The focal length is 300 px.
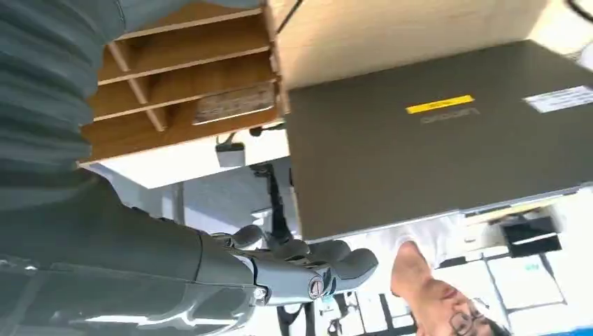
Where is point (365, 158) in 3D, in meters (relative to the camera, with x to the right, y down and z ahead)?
(0.069, -0.012, 0.304)

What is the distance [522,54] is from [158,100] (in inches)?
17.21

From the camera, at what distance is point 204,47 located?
21.4cm

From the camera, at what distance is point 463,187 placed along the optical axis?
258mm

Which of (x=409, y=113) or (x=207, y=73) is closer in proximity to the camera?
(x=207, y=73)

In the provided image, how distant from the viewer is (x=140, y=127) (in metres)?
0.254

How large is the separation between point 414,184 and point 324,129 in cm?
12.3

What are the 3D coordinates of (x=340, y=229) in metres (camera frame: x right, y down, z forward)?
(0.036, 0.049, 0.249)

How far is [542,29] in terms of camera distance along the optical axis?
1.314 ft

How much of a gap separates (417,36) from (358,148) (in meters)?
0.180

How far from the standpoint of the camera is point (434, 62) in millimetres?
410

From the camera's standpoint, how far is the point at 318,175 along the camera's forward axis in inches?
11.75

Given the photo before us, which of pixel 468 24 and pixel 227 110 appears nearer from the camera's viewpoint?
pixel 227 110

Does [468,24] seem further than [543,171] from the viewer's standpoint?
Yes

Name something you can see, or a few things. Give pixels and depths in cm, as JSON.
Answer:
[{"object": "brownish patterned card", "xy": [235, 103], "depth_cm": 21.2}, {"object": "rack", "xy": [182, 64], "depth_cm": 20.9}]

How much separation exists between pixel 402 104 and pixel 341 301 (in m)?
4.018

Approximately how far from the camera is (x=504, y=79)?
1.169 feet

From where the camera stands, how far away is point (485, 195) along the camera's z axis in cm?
24.8
